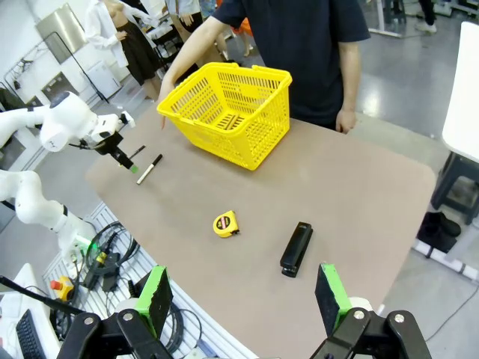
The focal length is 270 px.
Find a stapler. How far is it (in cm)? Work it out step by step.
Location: (296, 248)
Edge pixels: (285, 275), (306, 223)
Size in the image = sqrt((306 - 285)^2 + (275 - 223)^2) = 56 px
Real size: about 12.1 cm
Depth = focal length * real size / size in the image = 270 * 12.1 / 56 = 58.3 cm
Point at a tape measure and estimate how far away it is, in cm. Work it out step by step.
Location: (225, 224)
Edge pixels: (220, 214), (231, 236)
Size in the image = sqrt((231 - 220)^2 + (236 - 214)^2) = 25 px
Real size: about 6.2 cm
Depth = focal length * real size / size in the image = 270 * 6.2 / 25 = 67.0 cm
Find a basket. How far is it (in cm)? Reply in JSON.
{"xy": [228, 112], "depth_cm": 95.2}
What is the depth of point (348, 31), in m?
0.665
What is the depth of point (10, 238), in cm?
268.9
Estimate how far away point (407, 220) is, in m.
0.531
